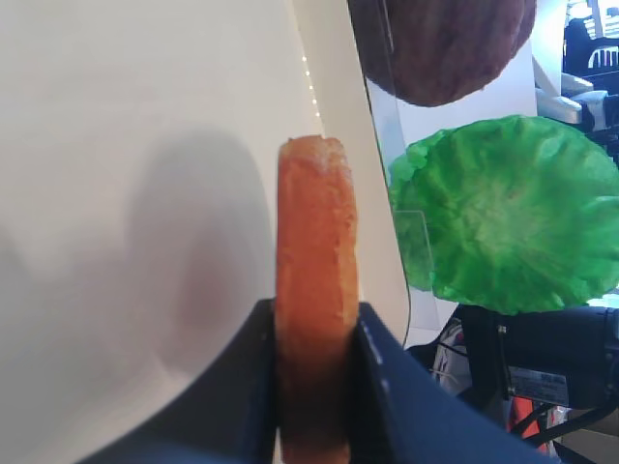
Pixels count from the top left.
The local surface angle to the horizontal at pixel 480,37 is 80°.
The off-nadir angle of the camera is 53°.
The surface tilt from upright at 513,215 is 8°.
